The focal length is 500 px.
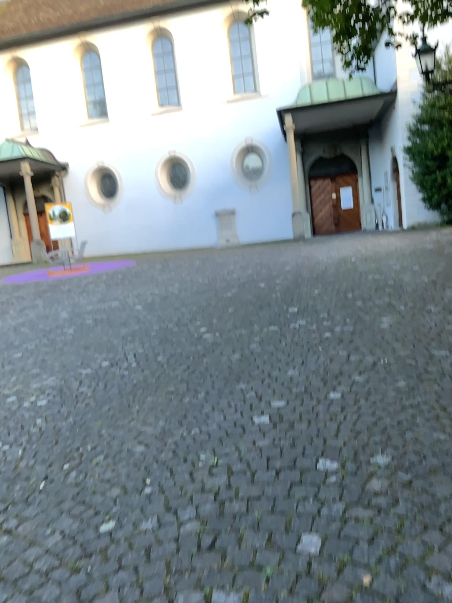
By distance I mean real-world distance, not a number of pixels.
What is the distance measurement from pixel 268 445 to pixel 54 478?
1180 mm

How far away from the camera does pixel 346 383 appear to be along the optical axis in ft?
11.6

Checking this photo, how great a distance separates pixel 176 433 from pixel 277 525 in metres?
1.17

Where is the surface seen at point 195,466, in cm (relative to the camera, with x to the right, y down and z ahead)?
(-16, 90, 266)

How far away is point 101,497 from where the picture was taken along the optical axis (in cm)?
248

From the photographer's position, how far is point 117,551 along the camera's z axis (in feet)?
6.69

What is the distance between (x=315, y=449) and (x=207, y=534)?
2.69 ft

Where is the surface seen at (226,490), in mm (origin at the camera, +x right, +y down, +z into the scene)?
(5, 923, 2389)

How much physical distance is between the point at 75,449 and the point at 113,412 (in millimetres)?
564

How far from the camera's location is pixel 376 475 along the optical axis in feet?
7.61

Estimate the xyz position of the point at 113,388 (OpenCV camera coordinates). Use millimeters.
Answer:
(-919, 770, 4141)

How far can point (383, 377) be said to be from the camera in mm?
3553

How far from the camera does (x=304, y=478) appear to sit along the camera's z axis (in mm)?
2398

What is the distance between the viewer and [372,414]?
2969 millimetres

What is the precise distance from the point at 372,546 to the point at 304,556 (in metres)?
0.25

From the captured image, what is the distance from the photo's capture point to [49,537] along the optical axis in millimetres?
2201

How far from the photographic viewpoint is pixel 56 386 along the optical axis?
4.37 m
